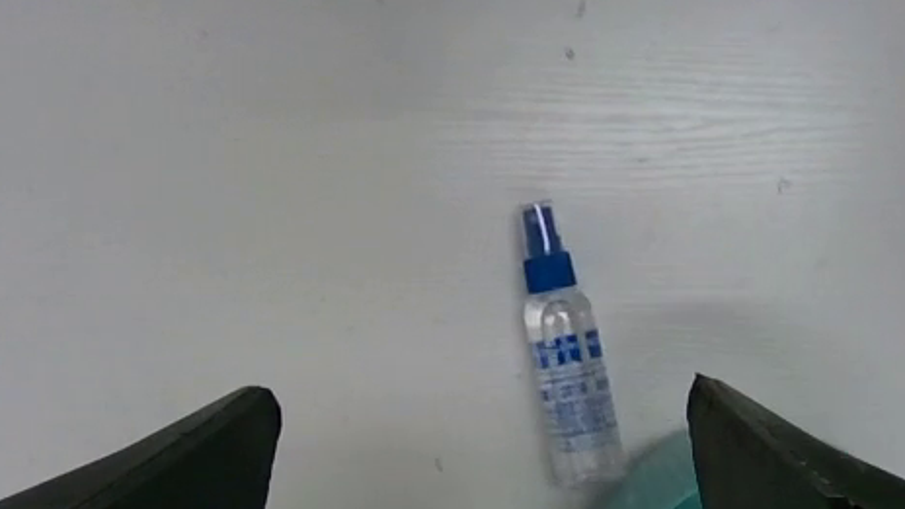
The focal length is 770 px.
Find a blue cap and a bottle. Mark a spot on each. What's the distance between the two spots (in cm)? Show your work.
Blue cap: at (550, 270), depth ≈ 36.1 cm
Bottle: at (568, 357), depth ≈ 36.8 cm
Offset across the image ≈ 4.2 cm
Depth offset = 36.8 − 36.1 = 0.7 cm
Straight-line distance = √(offset across the image² + depth offset²) = √(4.2² + 0.7²) = 4.3 cm
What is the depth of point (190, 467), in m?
0.11
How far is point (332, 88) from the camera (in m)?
0.36
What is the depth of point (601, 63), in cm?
36.0
